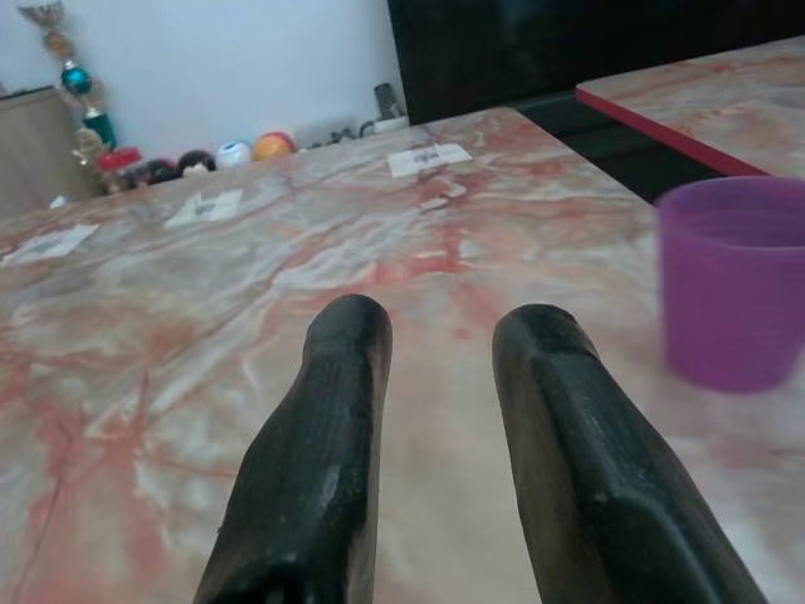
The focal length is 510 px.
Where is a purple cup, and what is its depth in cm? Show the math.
Pixel: (733, 232)
Opposite edges: (732, 178), (732, 391)
Size in the image = 391 - 178 = 213 px
True size ≈ 10.0 cm
Depth = focal length × true size / size in the image = 510 × 10.0 / 213 = 23.9 cm
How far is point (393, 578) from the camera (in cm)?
19.1
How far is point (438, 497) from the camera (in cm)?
21.7
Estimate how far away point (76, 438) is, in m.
0.302
